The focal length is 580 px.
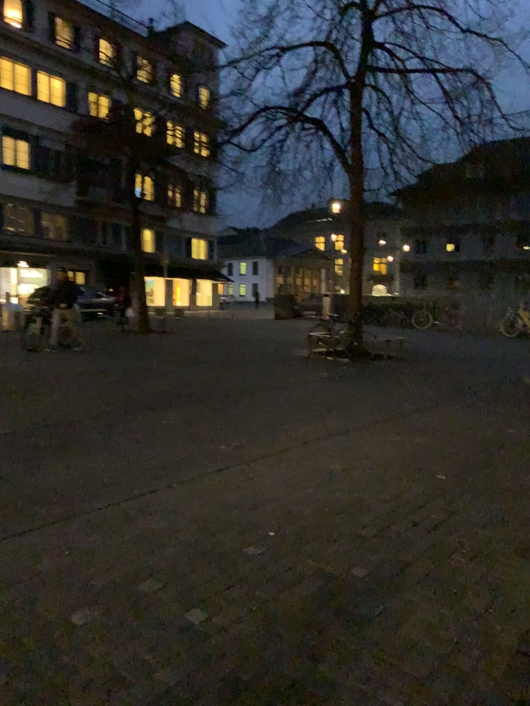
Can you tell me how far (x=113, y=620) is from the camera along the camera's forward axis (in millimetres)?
2305

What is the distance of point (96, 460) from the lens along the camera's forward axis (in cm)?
443

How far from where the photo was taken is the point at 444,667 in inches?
82.4

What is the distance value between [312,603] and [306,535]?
0.72m

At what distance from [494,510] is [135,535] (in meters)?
2.20

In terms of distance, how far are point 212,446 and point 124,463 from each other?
0.86 m

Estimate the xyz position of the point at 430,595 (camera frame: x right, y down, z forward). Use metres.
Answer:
(0.74, 1.11, 2.59)

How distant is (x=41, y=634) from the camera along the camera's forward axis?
7.22ft

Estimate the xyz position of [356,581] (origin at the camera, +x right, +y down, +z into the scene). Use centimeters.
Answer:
(42, 109, 269)

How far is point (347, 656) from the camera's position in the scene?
213 cm

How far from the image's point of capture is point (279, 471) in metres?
4.37

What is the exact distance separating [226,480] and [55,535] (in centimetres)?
134

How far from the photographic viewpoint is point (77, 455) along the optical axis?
4.55m

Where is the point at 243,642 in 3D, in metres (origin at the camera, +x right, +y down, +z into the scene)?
(-0.08, 1.12, 2.19)

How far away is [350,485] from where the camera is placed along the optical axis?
409cm

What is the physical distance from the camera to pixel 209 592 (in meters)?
2.54
